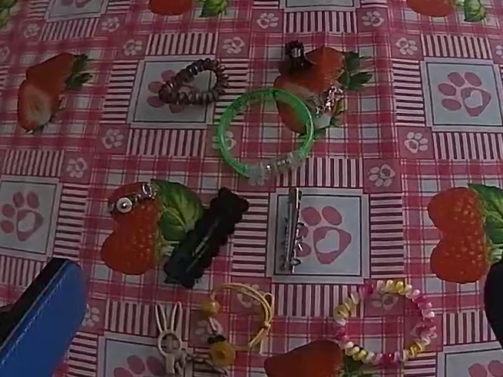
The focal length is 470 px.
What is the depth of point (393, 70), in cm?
40.4
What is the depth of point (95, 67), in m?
0.425
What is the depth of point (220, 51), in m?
0.424
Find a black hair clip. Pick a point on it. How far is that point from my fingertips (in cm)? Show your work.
Where the fingertips would meet: pixel (286, 259), depth ≈ 12.9 cm
Black hair clip: pixel (195, 250), depth ≈ 34.5 cm
Forward = object depth - fingertip depth = 34.5 - 12.9 = 21.6 cm
Right of the fingertips ≈ -6.7 cm
Down from the fingertips ≈ 5.5 cm
Total distance = √(forward² + right² + down²) = √(21.6² + (-6.7)² + 5.5²) = 23.3 cm
